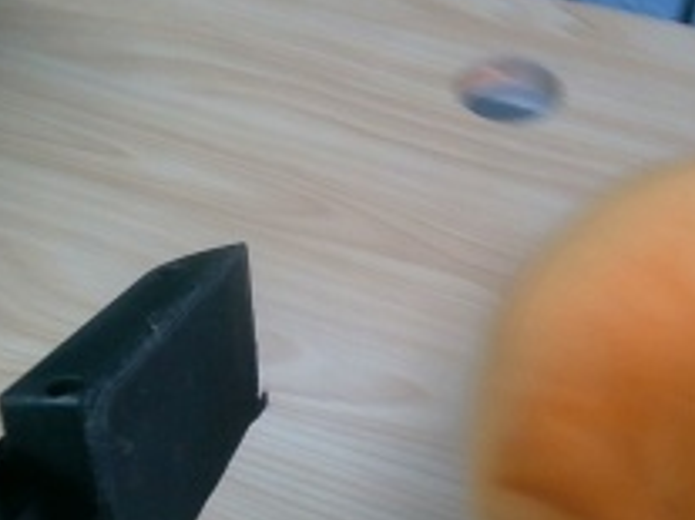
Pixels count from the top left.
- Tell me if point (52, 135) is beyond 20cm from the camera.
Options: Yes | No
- Yes
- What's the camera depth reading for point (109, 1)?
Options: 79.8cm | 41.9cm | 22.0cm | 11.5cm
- 41.9cm
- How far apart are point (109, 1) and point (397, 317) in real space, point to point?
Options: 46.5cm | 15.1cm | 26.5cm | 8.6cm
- 26.5cm
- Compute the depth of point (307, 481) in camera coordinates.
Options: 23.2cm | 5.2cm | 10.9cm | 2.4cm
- 23.2cm
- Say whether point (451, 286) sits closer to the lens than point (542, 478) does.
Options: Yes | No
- No
